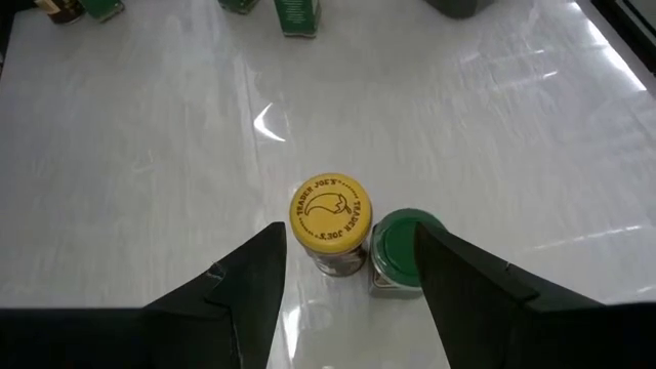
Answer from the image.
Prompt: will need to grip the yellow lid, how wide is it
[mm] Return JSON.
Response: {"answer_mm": 48}

